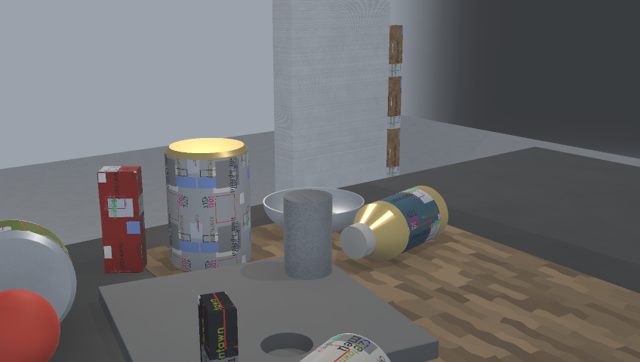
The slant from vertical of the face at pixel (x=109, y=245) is 0°.
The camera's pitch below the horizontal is 15°.
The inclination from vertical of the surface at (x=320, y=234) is 0°.
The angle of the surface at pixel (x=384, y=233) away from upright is 17°.
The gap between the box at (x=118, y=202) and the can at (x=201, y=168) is 2 centimeters.
